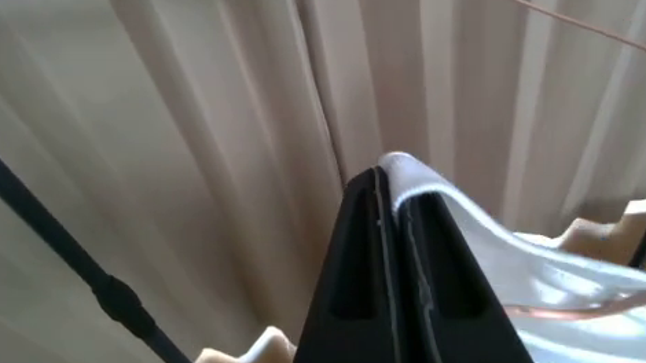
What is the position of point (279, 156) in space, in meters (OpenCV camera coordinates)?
(-0.083, -0.050, 0.880)

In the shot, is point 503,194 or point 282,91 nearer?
point 282,91

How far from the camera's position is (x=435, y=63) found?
80.0 cm

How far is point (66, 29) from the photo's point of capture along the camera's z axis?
65.4 centimetres

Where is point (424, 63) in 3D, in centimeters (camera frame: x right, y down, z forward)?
(18.2, -21.1, 79.7)

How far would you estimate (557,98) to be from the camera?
0.877 meters

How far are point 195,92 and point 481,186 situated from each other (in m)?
0.654

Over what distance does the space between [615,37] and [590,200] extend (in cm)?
48.0

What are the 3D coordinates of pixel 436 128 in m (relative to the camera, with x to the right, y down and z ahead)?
(0.230, -0.108, 0.895)

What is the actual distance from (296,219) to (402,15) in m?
0.481

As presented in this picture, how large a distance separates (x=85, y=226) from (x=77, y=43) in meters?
0.358

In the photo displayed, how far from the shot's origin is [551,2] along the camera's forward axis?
745 millimetres

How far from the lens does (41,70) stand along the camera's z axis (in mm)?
669

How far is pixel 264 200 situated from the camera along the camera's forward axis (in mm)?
934

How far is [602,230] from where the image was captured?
1.190 m

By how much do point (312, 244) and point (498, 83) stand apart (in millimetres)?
539

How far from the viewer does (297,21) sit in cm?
71.1

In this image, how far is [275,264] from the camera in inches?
41.95

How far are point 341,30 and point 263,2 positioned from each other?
13.1 cm

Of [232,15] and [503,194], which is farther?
[503,194]

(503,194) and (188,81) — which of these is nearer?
(188,81)
